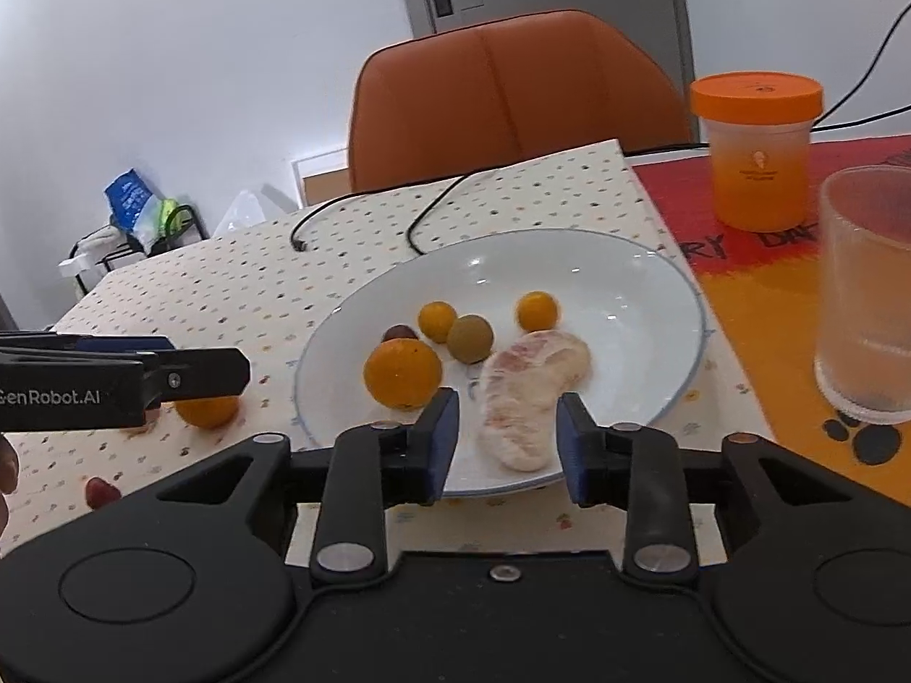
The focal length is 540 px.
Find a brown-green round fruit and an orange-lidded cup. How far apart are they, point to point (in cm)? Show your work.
Brown-green round fruit: pixel (469, 338), depth: about 29.5 cm
Orange-lidded cup: pixel (757, 151), depth: about 34.6 cm
Offset in the image plane: about 23.2 cm
Depth offset = 34.6 - 29.5 = 5.1 cm
Total distance = sqrt(offset in the image plane^2 + depth offset^2) = sqrt(23.2^2 + 5.1^2) = 23.8 cm
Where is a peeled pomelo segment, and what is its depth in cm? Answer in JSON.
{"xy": [530, 396], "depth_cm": 24.8}
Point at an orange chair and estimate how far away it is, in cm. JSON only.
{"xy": [511, 100], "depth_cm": 74.4}
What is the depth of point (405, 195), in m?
0.578
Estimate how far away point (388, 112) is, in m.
0.660
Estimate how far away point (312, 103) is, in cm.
171.1
